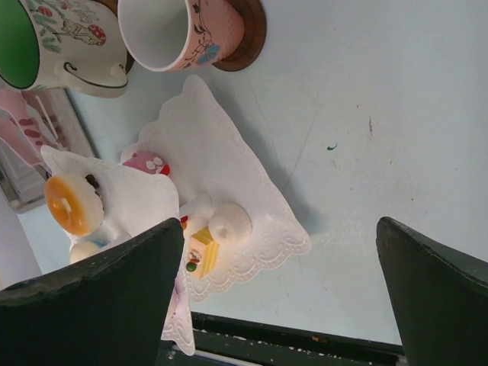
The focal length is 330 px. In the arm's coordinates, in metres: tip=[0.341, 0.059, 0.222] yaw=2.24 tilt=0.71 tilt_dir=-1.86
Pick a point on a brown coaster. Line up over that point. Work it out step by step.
Brown coaster: pixel (239, 60)
Where the gripper would land: (375, 139)
Gap right in the image ≈ -0.151 m
Gap up in the image ≈ 0.079 m
Image right, in the arm's axes = (cos(yaw), sin(yaw)) = (cos(2.24), sin(2.24)) = (-0.620, 0.784)
Image up, in the arm's axes = (-sin(yaw), cos(yaw)) = (-0.784, -0.620)
Move = gap right × image right + gap up × image up = -0.151 × (-0.620, 0.784) + 0.079 × (-0.784, -0.620) = (0.032, -0.167) m
Goal = tip + move = (0.341, 0.059) + (0.032, -0.167) = (0.373, -0.108) m
Length of the move = √(0.032² + (-0.167)²) = 0.170 m
Lined up before the move (within 0.02 m)? 0.170 ≥ 0.02, so no
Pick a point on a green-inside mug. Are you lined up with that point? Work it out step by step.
Green-inside mug: pixel (55, 47)
Where the gripper would land: (375, 139)
Gap right in the image ≈ -0.311 m
Gap up in the image ≈ 0.095 m
Image right, in the arm's axes = (cos(yaw), sin(yaw)) = (cos(2.24), sin(2.24)) = (-0.620, 0.784)
Image up, in the arm's axes = (-sin(yaw), cos(yaw)) = (-0.784, -0.620)
Move = gap right × image right + gap up × image up = -0.311 × (-0.620, 0.784) + 0.095 × (-0.784, -0.620) = (0.118, -0.303) m
Goal = tip + move = (0.341, 0.059) + (0.118, -0.303) = (0.459, -0.244) m
Length of the move = √(0.118² + (-0.303)²) = 0.325 m
Lined up (within 0.02 m)? 0.325 ≥ 0.02, so no
